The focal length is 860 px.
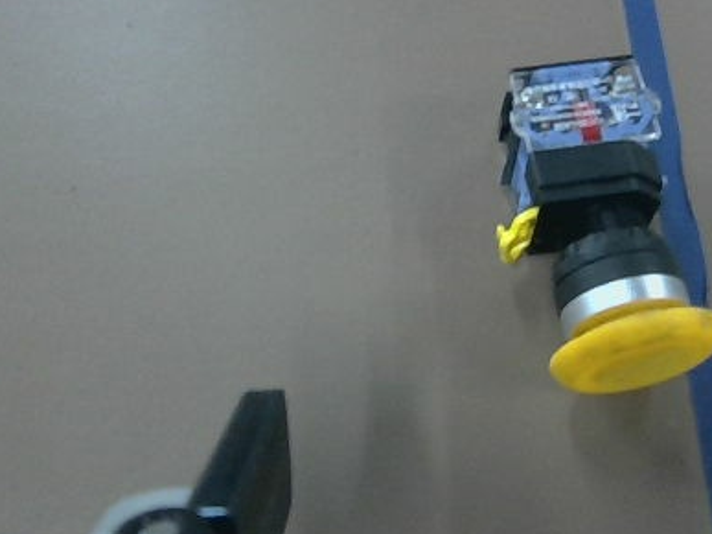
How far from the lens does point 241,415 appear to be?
14.3 centimetres

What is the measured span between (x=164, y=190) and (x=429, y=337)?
0.259ft

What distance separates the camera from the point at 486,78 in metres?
0.241

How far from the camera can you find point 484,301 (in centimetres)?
21.6

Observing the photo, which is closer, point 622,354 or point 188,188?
point 622,354

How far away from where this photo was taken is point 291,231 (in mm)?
224

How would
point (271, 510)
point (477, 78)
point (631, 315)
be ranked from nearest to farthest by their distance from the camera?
point (271, 510) → point (631, 315) → point (477, 78)

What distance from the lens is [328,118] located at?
0.776ft

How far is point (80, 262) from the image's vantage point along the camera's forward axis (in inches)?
8.75

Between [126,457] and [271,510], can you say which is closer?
[271,510]

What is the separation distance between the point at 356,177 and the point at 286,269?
1.24 inches

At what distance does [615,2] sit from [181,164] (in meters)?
0.136

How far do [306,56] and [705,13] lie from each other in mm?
121

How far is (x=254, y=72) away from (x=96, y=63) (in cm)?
4.4

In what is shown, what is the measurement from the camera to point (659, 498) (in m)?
0.196

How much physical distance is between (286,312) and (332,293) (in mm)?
12

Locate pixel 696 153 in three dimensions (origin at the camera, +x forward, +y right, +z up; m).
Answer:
(0.230, 0.095, 0.031)

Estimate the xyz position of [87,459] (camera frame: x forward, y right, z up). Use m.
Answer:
(0.204, -0.060, -0.043)

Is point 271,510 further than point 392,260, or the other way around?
point 392,260

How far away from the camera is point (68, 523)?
0.198 m

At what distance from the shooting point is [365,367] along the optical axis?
0.210 metres

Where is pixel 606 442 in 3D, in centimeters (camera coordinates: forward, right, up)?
(20.2, 5.9, -4.2)

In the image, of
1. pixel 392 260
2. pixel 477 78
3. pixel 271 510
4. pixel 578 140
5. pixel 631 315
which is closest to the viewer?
pixel 271 510
